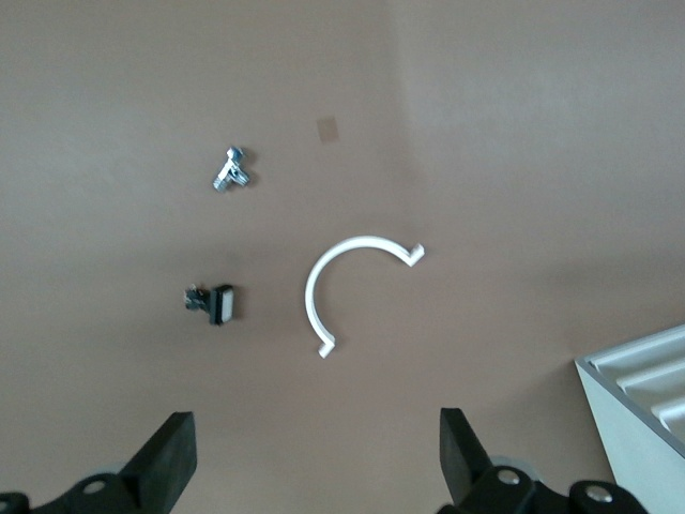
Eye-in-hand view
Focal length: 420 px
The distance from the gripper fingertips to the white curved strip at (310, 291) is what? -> It measures 39.0 cm.
